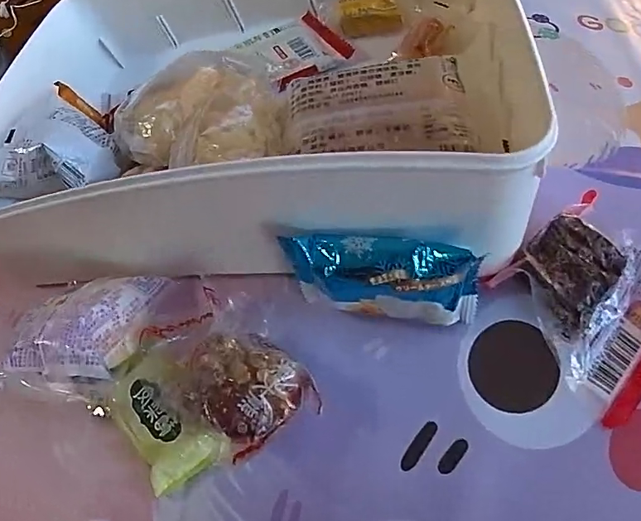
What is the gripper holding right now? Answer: Nothing; no gripper is visible.
At what distance from the camera does the white bin at (x=160, y=217) appear? Reply in plain English. Answer: In this image, the depth of the white bin at (x=160, y=217) is roughly 7.9 inches.
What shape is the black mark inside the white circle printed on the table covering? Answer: It is round, like a solid dot.
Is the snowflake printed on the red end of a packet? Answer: No, the snowflake is printed on the shiny blue packet.
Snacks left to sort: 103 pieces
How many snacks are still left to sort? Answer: 103 pieces
What depth would a depth sensor at the camera report for the blue foil pack at (x=383, y=277)? Reply in plain English. Answer: From the lens, the blue foil pack at (x=383, y=277) is about 7.3 inches away.
Let me know the depth of the spot at (x=251, y=385). Reply in plain English. Answer: The distance between the camera and the spot at (x=251, y=385) comes out to 7.2 inches.
Does the green packet at (x=160, y=422) or point (x=121, y=43) sit farther from the camera? Reply in plain English. Answer: Between the green packet at (x=160, y=422) and point (x=121, y=43), the object deeper in the scene is point (x=121, y=43).
